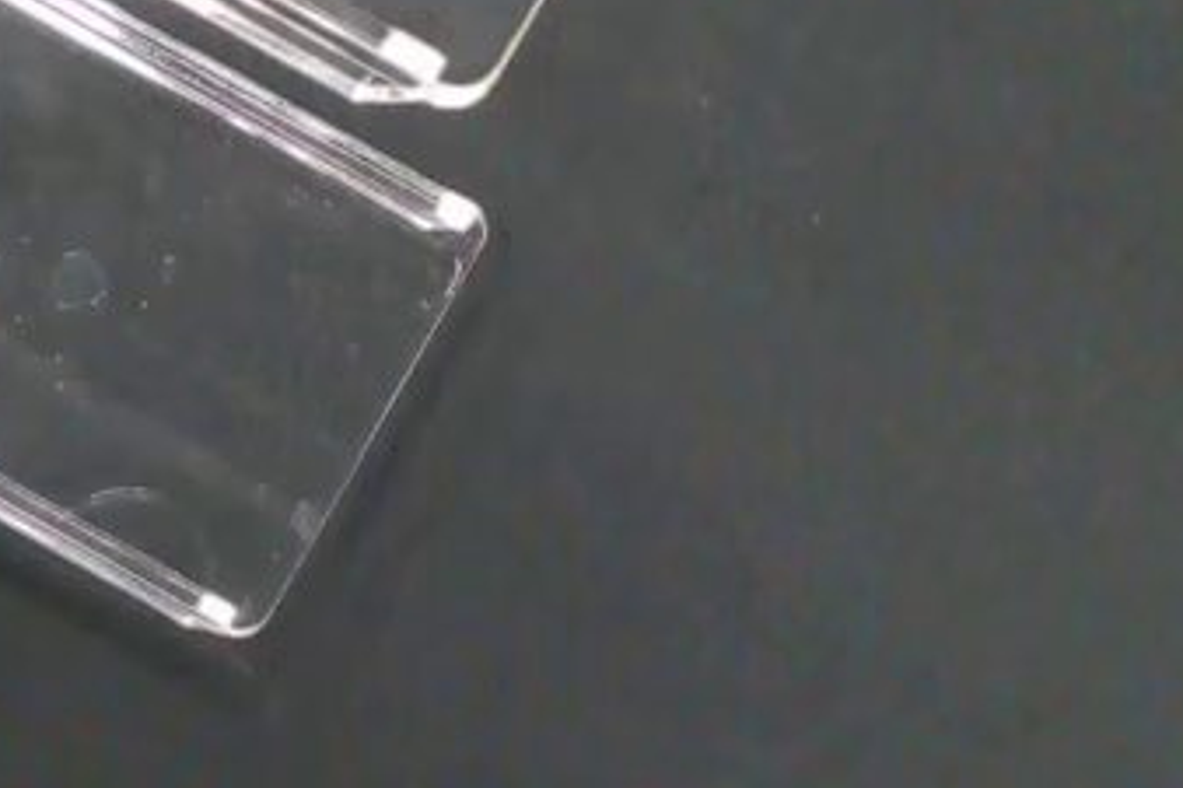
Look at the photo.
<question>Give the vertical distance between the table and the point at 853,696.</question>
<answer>0.000 meters</answer>
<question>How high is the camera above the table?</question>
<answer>0.371 meters</answer>
